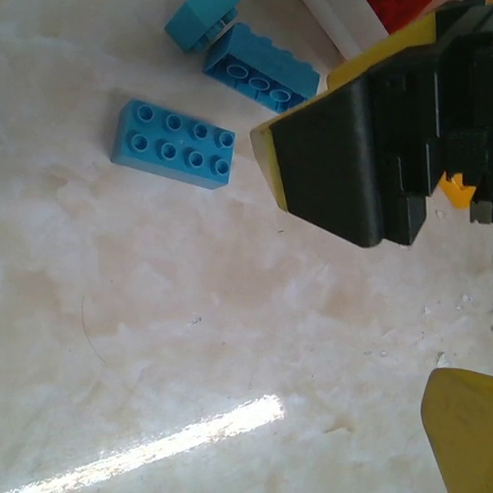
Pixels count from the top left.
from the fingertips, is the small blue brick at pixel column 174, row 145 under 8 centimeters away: nope
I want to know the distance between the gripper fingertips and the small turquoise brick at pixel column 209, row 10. 21.2 centimeters
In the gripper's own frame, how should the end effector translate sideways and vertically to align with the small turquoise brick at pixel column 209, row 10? 0.4 centimeters right; 7.0 centimeters up
